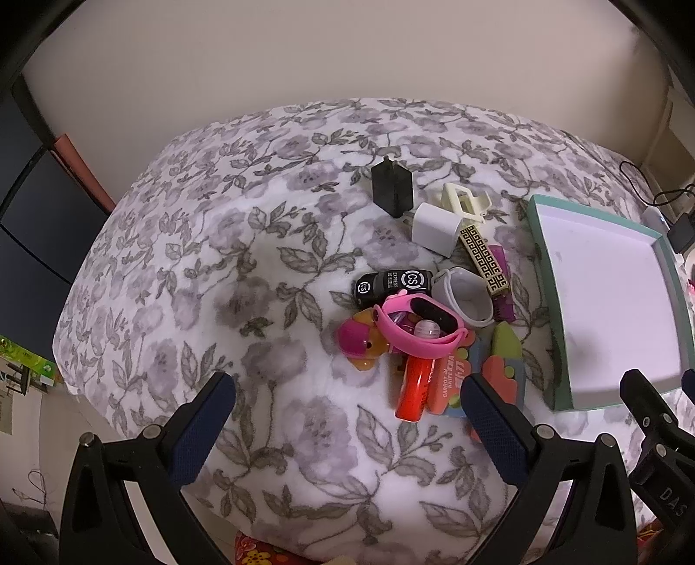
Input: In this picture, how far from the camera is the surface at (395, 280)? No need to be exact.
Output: I'd say 22cm.
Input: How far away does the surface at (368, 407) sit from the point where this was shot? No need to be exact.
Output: 20cm, roughly.
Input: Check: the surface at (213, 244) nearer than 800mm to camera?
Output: Yes.
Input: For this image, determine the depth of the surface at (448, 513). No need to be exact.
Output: Roughly 15cm.
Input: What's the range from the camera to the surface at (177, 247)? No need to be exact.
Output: I'd estimate 33cm.
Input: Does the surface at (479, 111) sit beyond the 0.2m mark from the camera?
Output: Yes.
